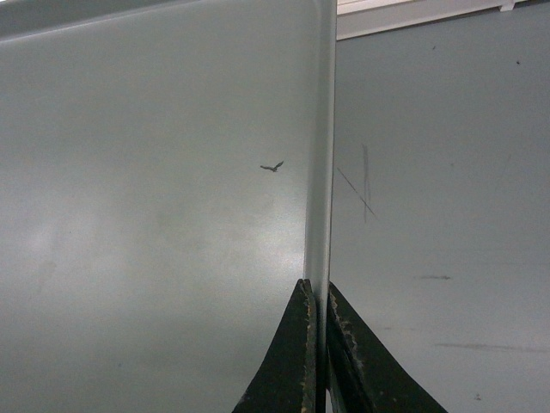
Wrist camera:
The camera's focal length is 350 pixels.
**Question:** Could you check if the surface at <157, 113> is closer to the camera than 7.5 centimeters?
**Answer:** No.

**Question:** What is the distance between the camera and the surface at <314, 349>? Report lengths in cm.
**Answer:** 7.4 centimeters.

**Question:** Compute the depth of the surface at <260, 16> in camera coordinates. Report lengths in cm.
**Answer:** 15.6 centimeters.

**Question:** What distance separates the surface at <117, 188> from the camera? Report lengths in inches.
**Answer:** 5.5 inches.

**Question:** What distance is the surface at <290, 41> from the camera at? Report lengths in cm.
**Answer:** 14.7 centimeters.

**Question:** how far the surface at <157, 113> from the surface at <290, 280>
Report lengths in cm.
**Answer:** 9.5 centimeters.

